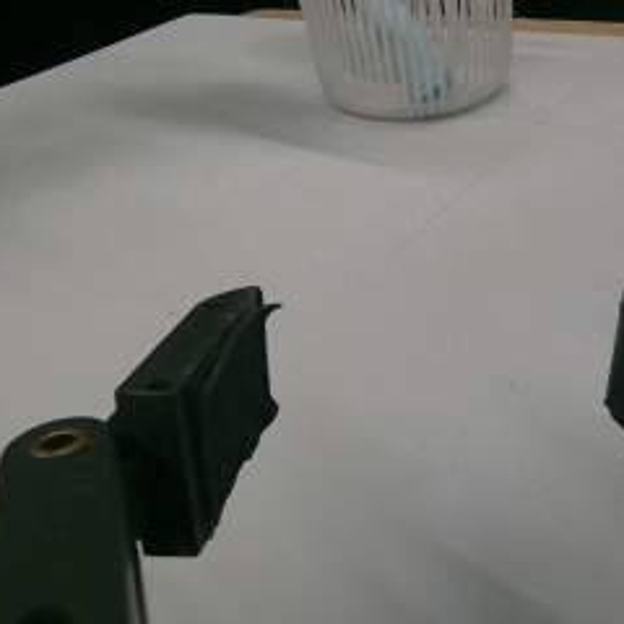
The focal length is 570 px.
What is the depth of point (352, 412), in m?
0.176
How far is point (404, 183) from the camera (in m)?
0.279
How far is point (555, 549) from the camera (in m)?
0.135
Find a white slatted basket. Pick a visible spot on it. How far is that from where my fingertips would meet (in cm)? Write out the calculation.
Where the fingertips would meet: pixel (438, 344), depth ≈ 11.2 cm
White slatted basket: pixel (412, 55), depth ≈ 30.3 cm
Forward = object depth - fingertip depth = 30.3 - 11.2 = 19.1 cm
Right of the fingertips ≈ 0.1 cm
Down from the fingertips ≈ -14.4 cm
Distance = √(forward² + right² + down²) = √(19.1² + 0.1² + (-14.4)²) = 23.9 cm
